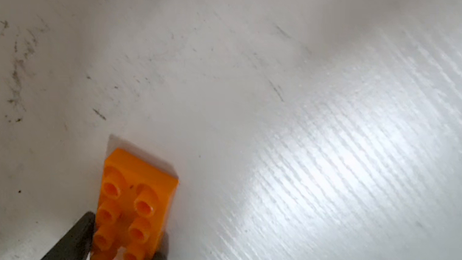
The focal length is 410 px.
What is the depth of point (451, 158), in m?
0.132
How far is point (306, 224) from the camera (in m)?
0.162
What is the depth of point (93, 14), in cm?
16.1
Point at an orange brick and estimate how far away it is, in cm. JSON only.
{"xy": [135, 197], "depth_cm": 17.9}
